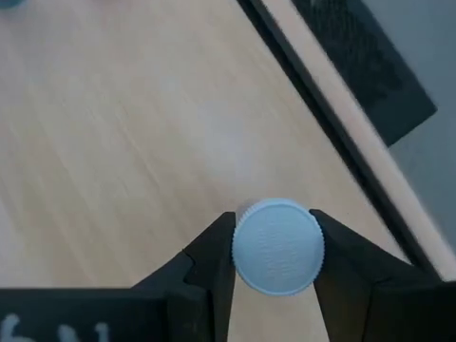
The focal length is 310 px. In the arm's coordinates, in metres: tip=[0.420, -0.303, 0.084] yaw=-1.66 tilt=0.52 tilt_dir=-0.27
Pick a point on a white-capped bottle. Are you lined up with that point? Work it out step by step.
White-capped bottle: pixel (277, 246)
Spot straight below the gripper: (268, 224)
Gap right in the image ≈ -0.003 m
Gap up in the image ≈ -0.005 m
Image right, in the arm's axes = (cos(yaw), sin(yaw)) = (cos(-1.66), sin(-1.66)) = (-0.089, -0.996)
Image up, in the arm's axes = (-sin(yaw), cos(yaw)) = (0.996, -0.089)
Move = gap right × image right + gap up × image up = -0.003 × (-0.089, -0.996) + (-0.005) × (0.996, -0.089) = (-0.005, 0.003) m
New position = tip + move = (0.420, -0.303) + (-0.005, 0.003) = (0.415, -0.300) m
Length of the move = √((-0.005)² + 0.003²) = 0.006 m
Lined up (within 0.02 m)? 0.006 < 0.02, so yes
